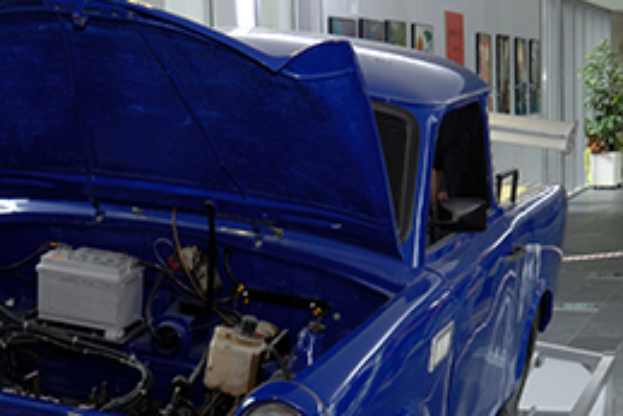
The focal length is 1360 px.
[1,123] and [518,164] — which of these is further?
[518,164]

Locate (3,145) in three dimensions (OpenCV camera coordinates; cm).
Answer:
(-91, -18, 407)

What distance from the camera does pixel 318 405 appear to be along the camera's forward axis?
290cm

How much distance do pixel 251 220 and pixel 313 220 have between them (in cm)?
20

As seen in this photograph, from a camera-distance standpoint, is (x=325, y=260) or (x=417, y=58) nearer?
(x=325, y=260)

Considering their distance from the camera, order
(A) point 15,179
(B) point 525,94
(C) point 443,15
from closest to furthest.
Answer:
(A) point 15,179, (C) point 443,15, (B) point 525,94

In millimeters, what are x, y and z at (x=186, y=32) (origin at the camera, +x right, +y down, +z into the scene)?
(-306, -429, 3394)

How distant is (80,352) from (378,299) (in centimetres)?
84

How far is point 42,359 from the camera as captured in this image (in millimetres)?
3897

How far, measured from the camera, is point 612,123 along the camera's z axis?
19.5 metres

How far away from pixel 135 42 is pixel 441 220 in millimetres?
1102

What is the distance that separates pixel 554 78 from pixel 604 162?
64.9 inches

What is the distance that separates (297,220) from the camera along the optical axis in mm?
3840

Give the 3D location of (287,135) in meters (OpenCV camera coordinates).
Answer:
(-0.06, -0.19, 3.57)

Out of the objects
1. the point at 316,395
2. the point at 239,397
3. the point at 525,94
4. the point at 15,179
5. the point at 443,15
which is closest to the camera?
the point at 316,395

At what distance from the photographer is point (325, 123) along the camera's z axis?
347cm

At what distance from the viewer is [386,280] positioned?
3.63 meters

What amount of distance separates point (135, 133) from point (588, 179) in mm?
16881

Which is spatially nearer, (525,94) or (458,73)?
(458,73)

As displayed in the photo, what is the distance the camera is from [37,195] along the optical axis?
419 cm

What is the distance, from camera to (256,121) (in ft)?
11.8

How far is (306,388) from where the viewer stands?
2939mm

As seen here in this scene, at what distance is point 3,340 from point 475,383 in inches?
55.3
